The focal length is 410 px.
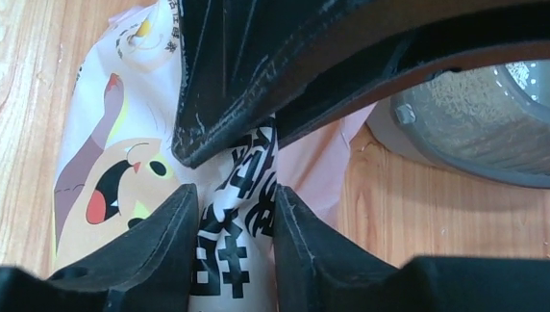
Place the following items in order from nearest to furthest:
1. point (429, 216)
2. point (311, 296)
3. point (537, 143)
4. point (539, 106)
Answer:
point (311, 296)
point (539, 106)
point (537, 143)
point (429, 216)

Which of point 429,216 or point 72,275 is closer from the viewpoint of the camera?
point 72,275

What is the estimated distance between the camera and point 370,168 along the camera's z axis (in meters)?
0.358

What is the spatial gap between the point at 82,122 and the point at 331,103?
12.5 cm

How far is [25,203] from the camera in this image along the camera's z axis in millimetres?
237

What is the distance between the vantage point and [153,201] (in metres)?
0.152

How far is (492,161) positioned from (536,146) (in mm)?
28

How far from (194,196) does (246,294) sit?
0.114 ft

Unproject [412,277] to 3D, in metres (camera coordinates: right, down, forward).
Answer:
(0.012, 0.010, 0.036)

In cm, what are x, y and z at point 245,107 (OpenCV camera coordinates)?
(-0.8, -1.2, 10.3)

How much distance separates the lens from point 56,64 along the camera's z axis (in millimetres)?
253

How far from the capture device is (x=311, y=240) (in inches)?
3.75

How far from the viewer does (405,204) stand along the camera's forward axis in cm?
37.1

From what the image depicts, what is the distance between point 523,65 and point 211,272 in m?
0.456

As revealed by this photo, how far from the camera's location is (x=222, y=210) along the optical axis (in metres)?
0.123

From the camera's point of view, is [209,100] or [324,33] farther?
[209,100]

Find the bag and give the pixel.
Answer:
[118, 159]

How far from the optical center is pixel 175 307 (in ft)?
0.307
